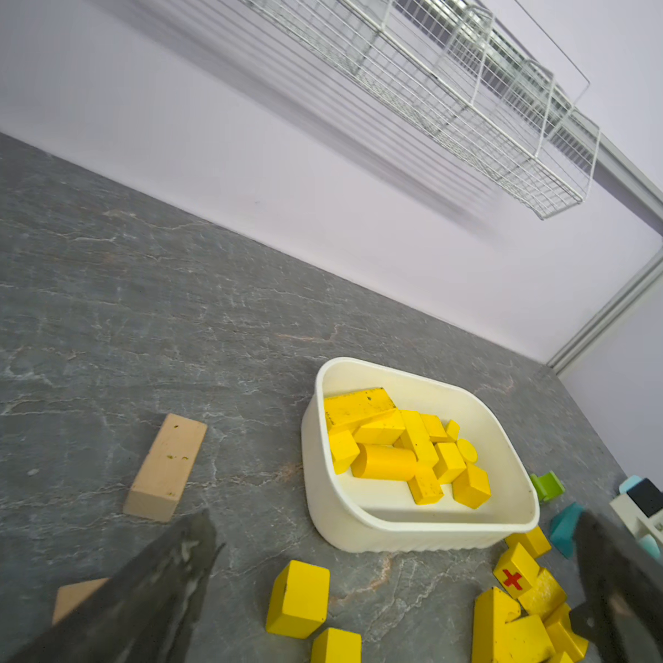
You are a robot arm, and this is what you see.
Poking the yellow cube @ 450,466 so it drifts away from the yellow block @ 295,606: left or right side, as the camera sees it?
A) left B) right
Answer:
A
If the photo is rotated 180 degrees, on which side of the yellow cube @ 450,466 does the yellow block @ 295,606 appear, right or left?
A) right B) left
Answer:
A
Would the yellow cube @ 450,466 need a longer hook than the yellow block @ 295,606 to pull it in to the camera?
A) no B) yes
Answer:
B
